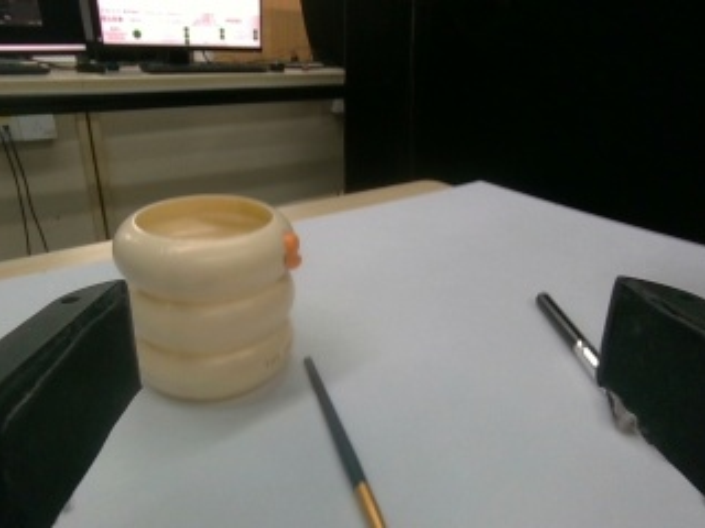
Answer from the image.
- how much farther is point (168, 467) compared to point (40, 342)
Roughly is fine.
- 163 mm
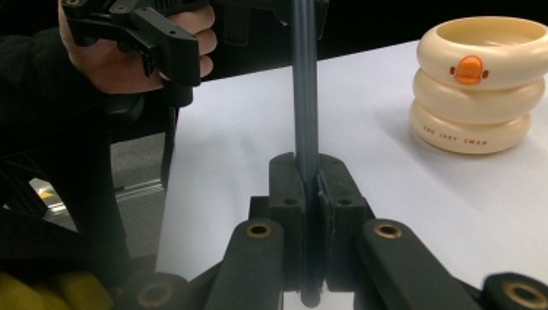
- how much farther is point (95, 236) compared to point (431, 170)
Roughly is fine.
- 197 mm
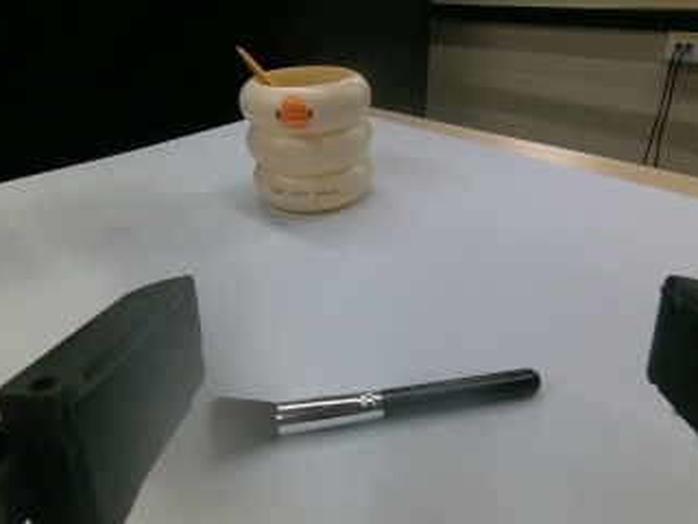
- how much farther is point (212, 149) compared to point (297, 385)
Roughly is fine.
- 315 mm
